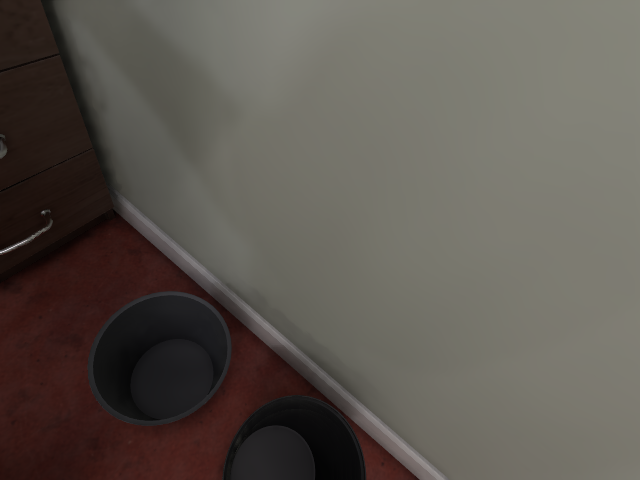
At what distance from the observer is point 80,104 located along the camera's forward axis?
771 millimetres

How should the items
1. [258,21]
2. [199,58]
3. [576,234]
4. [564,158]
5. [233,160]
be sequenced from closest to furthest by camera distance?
[564,158], [576,234], [258,21], [199,58], [233,160]

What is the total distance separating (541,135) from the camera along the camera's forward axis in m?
0.278

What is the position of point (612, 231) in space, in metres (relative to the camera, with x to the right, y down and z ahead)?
(0.236, -0.007, 0.289)

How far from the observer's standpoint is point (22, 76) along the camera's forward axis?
1.955 feet

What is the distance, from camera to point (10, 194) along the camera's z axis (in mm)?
712

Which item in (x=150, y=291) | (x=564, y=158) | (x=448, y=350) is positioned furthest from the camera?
(x=150, y=291)

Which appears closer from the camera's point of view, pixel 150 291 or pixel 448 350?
pixel 448 350

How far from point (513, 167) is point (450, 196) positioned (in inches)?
2.62

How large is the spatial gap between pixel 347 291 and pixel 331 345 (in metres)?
0.214

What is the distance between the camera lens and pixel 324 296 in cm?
63.7

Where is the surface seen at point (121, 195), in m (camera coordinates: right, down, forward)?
(-0.540, -0.121, 0.970)

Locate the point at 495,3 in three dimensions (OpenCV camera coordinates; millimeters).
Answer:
(121, -163, 246)

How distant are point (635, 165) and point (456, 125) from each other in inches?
5.08

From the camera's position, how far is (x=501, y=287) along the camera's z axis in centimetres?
38.9

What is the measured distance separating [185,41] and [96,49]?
0.834 feet

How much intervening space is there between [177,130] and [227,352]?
1.393 ft

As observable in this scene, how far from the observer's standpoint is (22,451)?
2.356 feet

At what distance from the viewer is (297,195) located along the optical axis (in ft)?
1.665

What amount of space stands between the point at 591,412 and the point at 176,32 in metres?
0.687

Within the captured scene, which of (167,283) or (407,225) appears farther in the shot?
(167,283)

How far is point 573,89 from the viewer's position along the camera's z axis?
24.9cm

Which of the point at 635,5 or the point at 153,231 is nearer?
the point at 635,5
